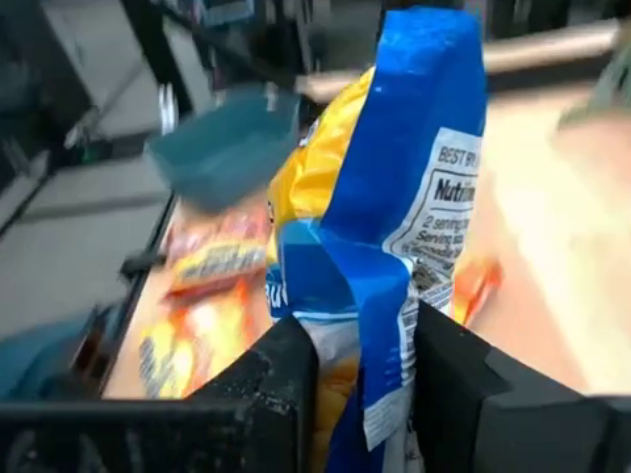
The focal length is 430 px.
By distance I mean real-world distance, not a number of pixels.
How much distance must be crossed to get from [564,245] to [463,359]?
417mm

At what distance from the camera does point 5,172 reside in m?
2.625

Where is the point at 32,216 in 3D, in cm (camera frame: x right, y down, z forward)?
(-159.5, -11.4, 235.2)

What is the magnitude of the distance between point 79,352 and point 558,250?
0.461 meters

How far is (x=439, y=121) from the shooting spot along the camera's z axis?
82mm

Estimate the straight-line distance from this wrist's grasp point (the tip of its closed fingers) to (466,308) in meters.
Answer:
0.270

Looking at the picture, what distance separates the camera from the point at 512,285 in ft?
1.310

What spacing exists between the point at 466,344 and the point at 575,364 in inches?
12.77

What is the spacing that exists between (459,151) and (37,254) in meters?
2.431

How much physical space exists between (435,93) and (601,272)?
0.398 m

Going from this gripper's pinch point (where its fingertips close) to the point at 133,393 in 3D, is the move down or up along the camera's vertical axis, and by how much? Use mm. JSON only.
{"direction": "down", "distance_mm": 127}

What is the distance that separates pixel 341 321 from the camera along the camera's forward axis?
0.257ft

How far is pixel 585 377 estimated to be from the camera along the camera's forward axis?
325mm

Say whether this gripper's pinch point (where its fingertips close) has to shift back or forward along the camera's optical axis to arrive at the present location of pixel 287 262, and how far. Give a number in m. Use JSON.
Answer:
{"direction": "back", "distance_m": 0.025}

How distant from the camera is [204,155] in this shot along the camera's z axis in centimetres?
64.9

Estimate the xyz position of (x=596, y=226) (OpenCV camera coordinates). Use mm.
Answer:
(284, -10, 431)

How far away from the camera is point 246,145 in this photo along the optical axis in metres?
0.687

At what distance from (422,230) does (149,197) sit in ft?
7.657

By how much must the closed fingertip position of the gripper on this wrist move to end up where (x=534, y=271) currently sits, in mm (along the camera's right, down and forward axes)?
(200, 14, 298)

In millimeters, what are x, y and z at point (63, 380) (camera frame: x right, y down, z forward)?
(-219, 125, 363)

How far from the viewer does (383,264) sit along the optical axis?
0.261ft

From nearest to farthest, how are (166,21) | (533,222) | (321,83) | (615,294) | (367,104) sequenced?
(367,104)
(615,294)
(533,222)
(166,21)
(321,83)

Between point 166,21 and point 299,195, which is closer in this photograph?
point 299,195

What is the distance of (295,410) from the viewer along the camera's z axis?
0.060 m

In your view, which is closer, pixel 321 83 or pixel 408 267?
pixel 408 267

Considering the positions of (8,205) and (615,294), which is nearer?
(615,294)

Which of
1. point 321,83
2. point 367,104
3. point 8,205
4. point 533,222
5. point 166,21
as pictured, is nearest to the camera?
point 367,104
